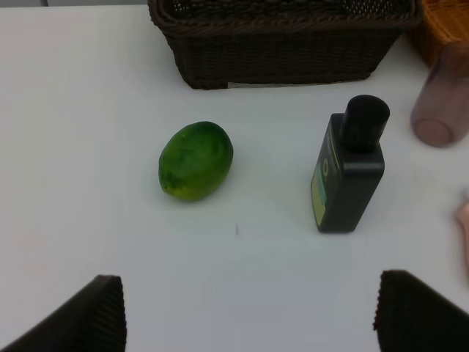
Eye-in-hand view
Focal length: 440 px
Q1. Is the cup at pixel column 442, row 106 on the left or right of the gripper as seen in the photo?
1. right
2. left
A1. 1. right

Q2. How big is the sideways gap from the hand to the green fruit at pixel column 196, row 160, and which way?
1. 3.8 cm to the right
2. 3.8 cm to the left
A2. 2. 3.8 cm to the left

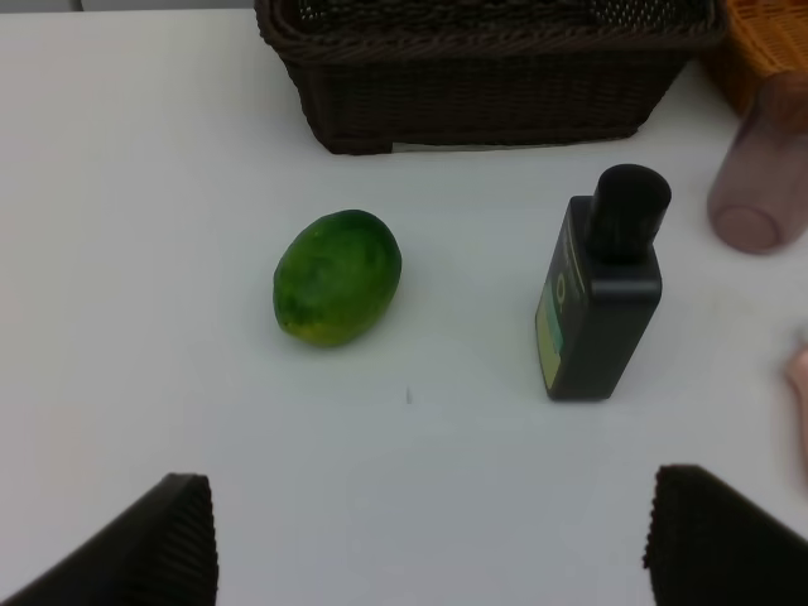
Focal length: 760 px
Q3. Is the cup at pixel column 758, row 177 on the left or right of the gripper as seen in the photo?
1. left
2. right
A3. 2. right

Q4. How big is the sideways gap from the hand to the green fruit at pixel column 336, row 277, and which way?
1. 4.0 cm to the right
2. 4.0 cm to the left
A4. 2. 4.0 cm to the left

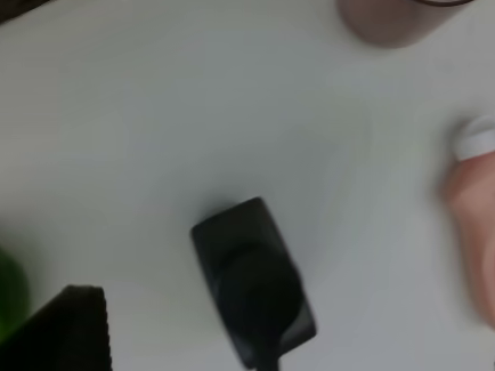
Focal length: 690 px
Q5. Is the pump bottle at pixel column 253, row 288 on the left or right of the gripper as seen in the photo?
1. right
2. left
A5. 2. left

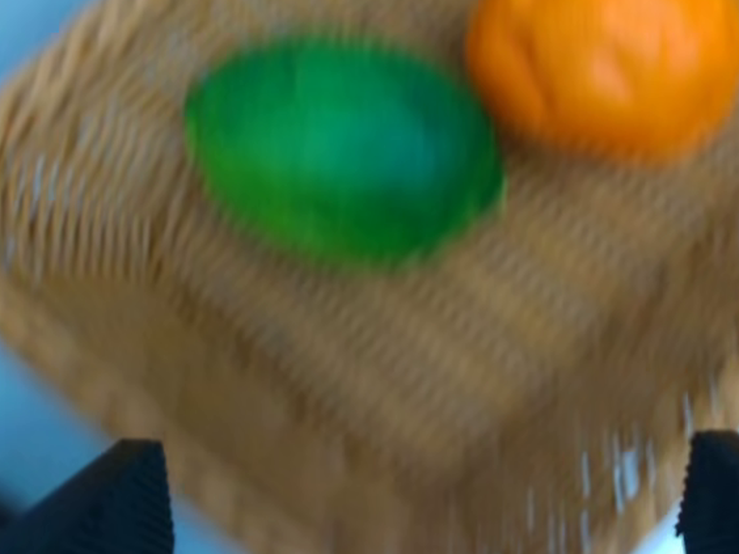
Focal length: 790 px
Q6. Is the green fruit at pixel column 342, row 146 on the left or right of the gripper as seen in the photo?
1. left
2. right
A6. 1. left

